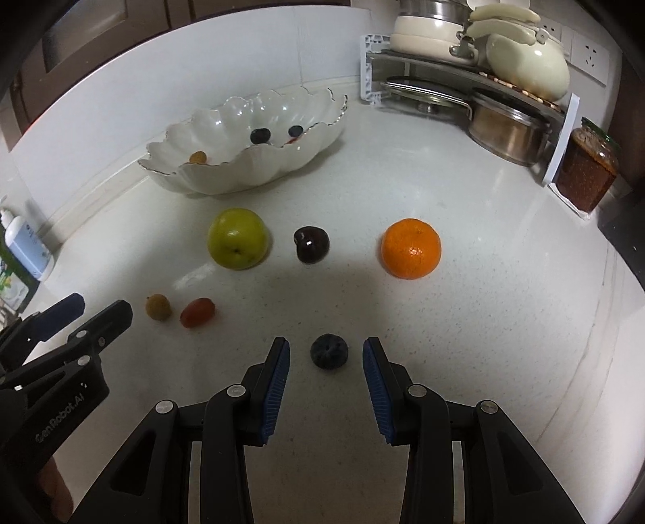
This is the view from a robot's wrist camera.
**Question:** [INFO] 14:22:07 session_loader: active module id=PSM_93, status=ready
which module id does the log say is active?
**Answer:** PSM_93

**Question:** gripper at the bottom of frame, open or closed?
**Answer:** open

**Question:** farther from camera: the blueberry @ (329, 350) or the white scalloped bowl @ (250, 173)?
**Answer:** the white scalloped bowl

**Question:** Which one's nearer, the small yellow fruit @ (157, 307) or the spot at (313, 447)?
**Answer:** the spot at (313, 447)

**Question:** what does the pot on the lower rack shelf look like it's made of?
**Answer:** shiny metal, looks like stainless steel

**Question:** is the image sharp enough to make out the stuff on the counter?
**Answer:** Yes, the items on the counter are clear and well lit.

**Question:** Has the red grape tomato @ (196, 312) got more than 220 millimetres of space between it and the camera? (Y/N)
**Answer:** N

